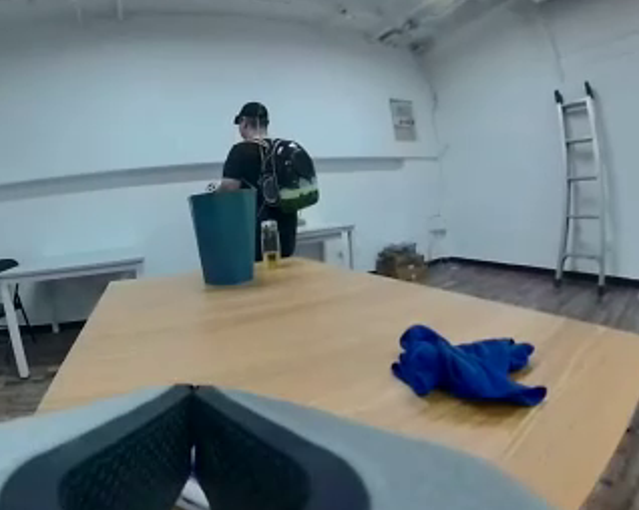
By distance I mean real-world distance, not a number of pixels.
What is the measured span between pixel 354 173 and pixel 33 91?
335.9 cm

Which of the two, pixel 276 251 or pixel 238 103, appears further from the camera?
pixel 238 103

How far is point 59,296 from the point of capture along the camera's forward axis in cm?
195.9

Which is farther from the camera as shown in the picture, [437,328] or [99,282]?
[99,282]

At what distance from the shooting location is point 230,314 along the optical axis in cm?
62.2

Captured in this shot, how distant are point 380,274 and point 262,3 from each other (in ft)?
10.59

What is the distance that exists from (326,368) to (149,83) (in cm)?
280.1

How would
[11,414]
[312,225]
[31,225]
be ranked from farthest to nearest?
[312,225] → [31,225] → [11,414]

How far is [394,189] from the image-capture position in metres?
3.85

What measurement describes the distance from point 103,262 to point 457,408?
1.79 meters

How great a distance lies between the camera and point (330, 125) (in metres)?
3.23

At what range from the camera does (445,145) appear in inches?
162.18

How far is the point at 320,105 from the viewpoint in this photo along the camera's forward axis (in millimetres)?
3141

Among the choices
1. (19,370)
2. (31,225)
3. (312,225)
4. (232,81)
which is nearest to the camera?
(19,370)

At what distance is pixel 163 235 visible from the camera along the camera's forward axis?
7.947ft

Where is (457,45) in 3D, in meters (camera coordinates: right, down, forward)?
(1.963, -2.573, 3.567)

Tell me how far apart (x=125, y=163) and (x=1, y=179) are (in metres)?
1.13

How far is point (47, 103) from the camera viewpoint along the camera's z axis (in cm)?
163.4

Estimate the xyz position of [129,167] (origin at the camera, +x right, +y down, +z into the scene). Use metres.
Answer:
(-1.563, -0.757, 2.142)

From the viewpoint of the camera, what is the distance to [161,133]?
2.26 metres

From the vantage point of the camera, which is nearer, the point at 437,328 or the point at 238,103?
the point at 437,328

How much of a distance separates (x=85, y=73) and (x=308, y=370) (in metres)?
2.92

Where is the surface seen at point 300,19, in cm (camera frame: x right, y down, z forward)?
(-1.9, -257.5, 288.7)
